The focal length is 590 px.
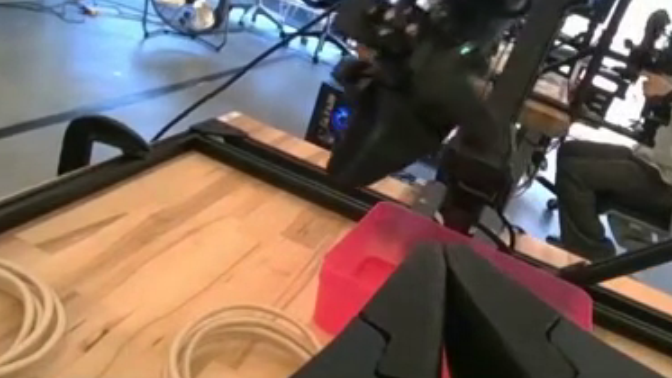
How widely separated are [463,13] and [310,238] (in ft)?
1.19

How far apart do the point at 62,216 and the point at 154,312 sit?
0.521 ft

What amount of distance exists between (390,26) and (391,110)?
5.8 centimetres

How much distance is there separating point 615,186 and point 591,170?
10.8 cm

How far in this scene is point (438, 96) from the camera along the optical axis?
391 millimetres

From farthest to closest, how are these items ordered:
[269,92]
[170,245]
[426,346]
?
[269,92] > [170,245] > [426,346]

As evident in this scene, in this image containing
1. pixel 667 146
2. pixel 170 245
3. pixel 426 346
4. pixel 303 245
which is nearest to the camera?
pixel 426 346

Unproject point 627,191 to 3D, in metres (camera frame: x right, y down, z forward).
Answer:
(1.138, 0.011, 2.173)

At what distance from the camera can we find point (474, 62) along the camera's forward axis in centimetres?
41.7

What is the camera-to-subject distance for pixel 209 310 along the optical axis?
527 millimetres

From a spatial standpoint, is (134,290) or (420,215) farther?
(420,215)

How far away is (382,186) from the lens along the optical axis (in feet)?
2.85

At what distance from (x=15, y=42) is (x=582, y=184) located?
124.65 inches

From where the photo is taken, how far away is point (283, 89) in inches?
162.37

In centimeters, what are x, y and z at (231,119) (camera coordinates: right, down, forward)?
(-15.9, -10.8, 91.7)

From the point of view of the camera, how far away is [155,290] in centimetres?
53.1

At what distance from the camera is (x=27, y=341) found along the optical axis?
1.397 feet

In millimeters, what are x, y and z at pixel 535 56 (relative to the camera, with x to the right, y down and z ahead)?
(232, -153, 652)

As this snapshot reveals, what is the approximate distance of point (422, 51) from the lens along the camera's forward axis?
40.0 centimetres

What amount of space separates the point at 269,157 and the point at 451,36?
460 millimetres

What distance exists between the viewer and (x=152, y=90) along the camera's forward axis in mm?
3422

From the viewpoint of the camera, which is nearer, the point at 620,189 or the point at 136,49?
the point at 620,189

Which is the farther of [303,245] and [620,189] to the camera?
[620,189]
